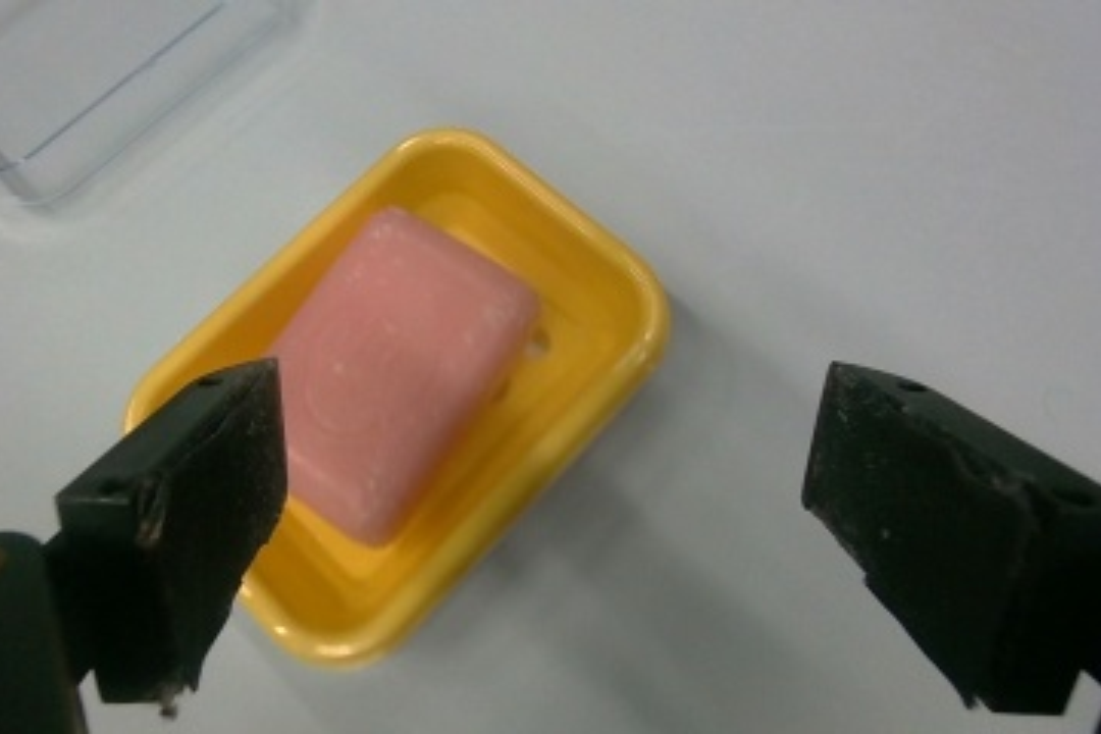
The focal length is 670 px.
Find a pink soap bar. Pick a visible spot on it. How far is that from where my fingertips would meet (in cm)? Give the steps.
Where the fingertips would meet: at (531, 405), depth ≈ 11.2 cm
Pink soap bar: at (402, 344), depth ≈ 16.5 cm
Ahead = object depth - fingertip depth = 16.5 - 11.2 = 5.3 cm
Right of the fingertips ≈ -2.8 cm
Down from the fingertips ≈ -1.2 cm
Total distance = sqrt(ahead^2 + right^2 + down^2) = sqrt(5.3^2 + (-2.8)^2 + (-1.2)^2) = 6.1 cm
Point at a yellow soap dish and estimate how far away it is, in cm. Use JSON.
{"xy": [337, 594], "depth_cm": 17.1}
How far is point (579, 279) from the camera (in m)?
0.189
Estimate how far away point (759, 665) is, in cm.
17.7
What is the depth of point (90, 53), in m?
0.248
